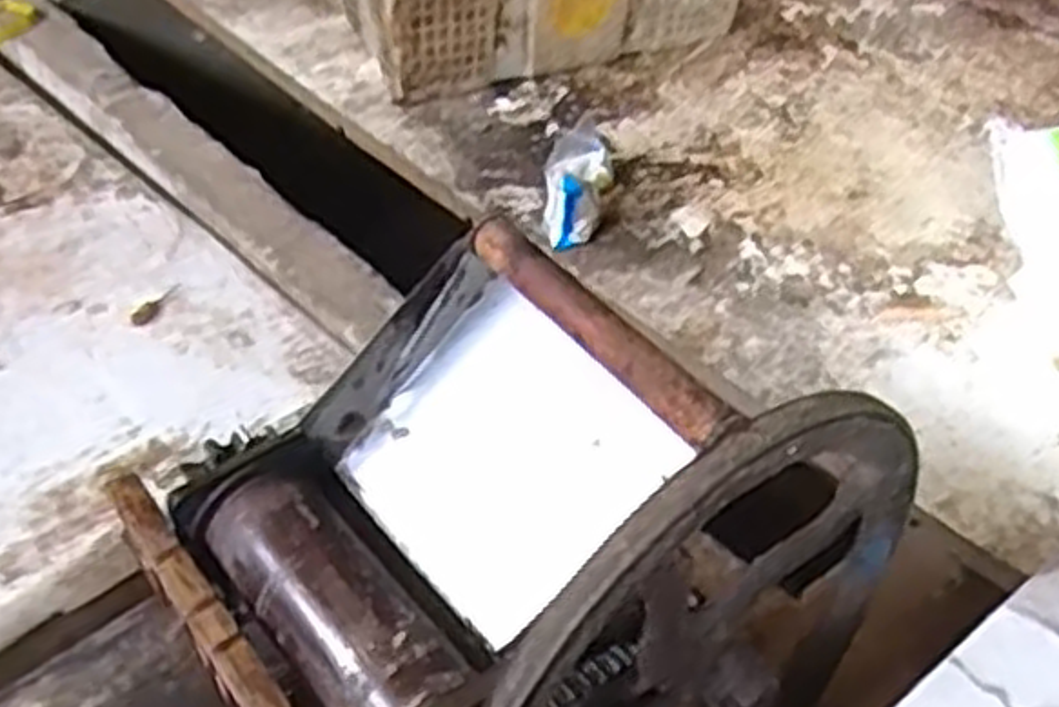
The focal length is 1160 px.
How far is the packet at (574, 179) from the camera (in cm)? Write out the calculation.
Edges: (581, 125), (576, 246)
Physical size ≈ 11.5 cm
Apparent size = √((581 - 576)² + (246 - 125)²) = 121 px
Distance from the camera = focal length · physical size / apparent size = 1160 · 11.5 / 121 = 110.2 cm
